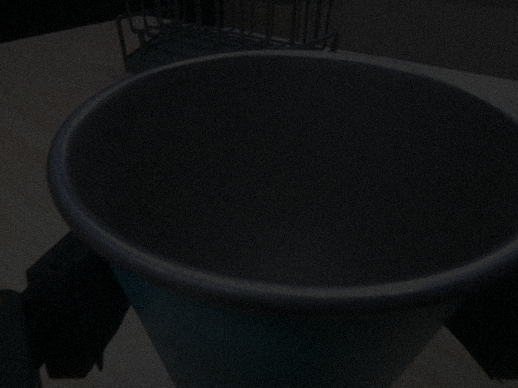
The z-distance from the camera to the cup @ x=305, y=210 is 12.2 cm.
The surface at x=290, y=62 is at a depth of 10.3 cm.
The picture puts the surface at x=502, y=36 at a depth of 137.2 cm.
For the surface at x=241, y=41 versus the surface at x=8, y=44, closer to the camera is the surface at x=241, y=41.
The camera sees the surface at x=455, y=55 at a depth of 149.7 cm.
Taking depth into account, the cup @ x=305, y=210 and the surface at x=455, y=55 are 169.5 cm apart.
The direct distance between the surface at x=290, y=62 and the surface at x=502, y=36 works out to 166.3 cm.
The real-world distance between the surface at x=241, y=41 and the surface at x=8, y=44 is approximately 38.6 cm.
